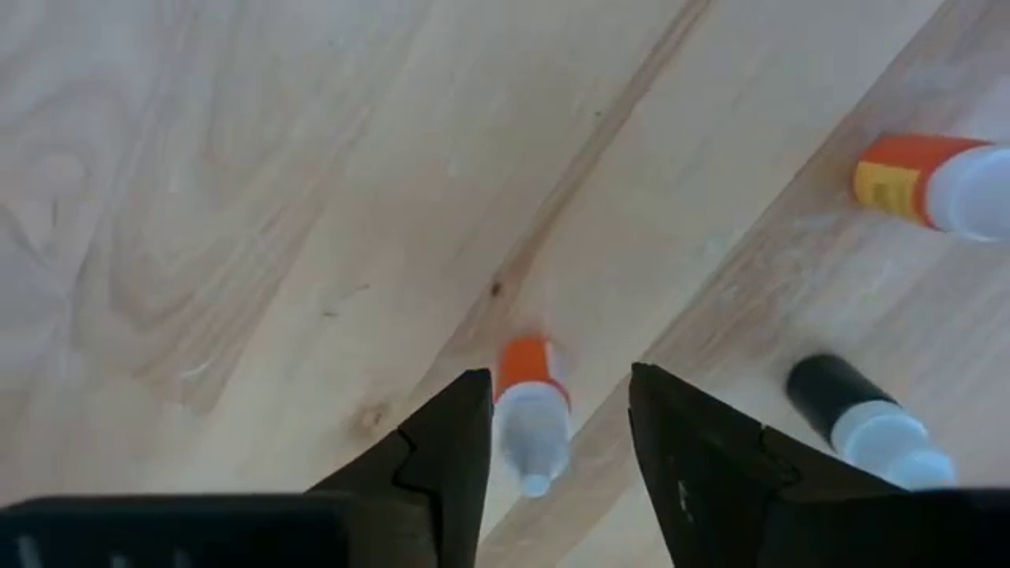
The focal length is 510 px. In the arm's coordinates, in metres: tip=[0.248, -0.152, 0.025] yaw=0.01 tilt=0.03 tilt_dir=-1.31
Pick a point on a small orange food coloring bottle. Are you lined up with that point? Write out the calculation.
Small orange food coloring bottle: pixel (531, 414)
Spot straight below the gripper: (545, 311)
Error right in the picture: about -0.005 m
Error up in the picture: about -0.010 m
Picture right, in the arm's axes = (cos(yaw), sin(yaw)) = (cos(0.01), sin(0.01)) = (1.000, 0.010)
Picture up, in the arm's axes = (-sin(yaw), cos(yaw)) = (-0.010, 1.000)
Move = error right * picture right + error up * picture up = -0.005 * (1.000, 0.010) + (-0.010) * (-0.010, 1.000) = (-0.005, -0.010) m
Goal = tip + move = (0.248, -0.152) + (-0.005, -0.010) = (0.243, -0.162) m
Length of the move = sqrt((-0.005)^2 + (-0.010)^2) = 0.011 m
Lined up (within 0.02 m)? 0.011 < 0.02, so yes
